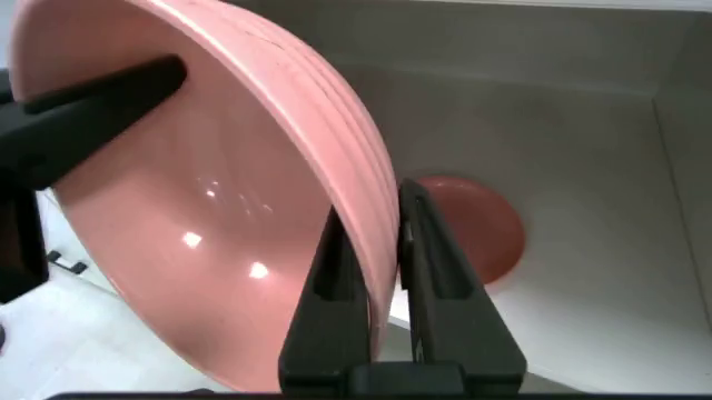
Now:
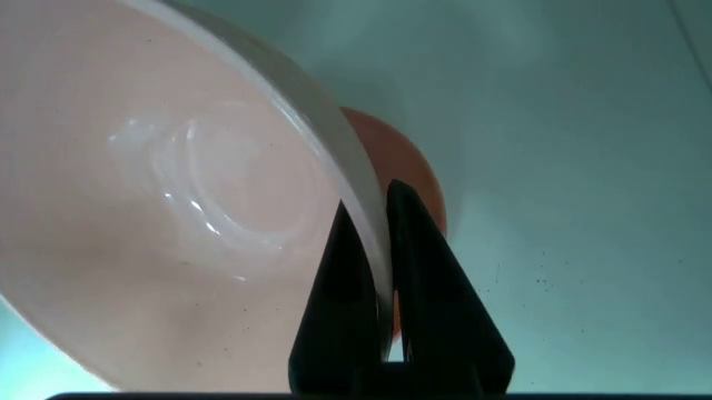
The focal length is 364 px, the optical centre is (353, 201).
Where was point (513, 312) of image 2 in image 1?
[586, 294]
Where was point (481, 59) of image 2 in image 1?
[583, 176]
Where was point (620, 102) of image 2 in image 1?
[660, 213]
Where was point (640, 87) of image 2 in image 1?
[673, 208]
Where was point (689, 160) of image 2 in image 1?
[691, 247]
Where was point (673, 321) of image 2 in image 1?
[666, 310]
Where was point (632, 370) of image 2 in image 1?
[642, 326]
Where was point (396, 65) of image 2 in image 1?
[534, 169]
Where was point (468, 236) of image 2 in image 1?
[567, 257]
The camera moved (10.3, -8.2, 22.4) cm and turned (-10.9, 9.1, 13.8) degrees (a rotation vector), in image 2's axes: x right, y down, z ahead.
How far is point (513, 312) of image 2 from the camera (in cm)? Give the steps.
Same point in image 1: (586, 294)
Lens distortion: small
Without the rotation = (586, 294) rotated by (10.9, -9.1, -13.8) degrees = (515, 173)
Shift in y = 173 - 312 = -139 px
Pixels from centre = 173 - 201 = -28 px
Depth = (focal length × move down - pixels from centre × move ahead) / shift = (364 × (-8.2) - (-28) × 22.4) / (-139) = (-2984.8 - (-627.2)) / (-139) = -2357.6 / (-139) = 17.0 cm
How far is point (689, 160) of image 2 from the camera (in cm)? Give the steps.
Same point in image 1: (691, 247)
Lens distortion: small
Without the rotation = (691, 247) rotated by (10.9, -9.1, -13.8) degrees = (594, 110)
Shift in x = 594 - 689 = -95 px
Pixels from centre = 594 - 353 = 241 px
Depth = (focal length × move right - pixels from centre × move ahead) / shift = (364 × 10.3 - 241 × 22.4) / (-95) = (3749.2 - 5398.4) / (-95) = -1649.2 / (-95) = 17.4 cm
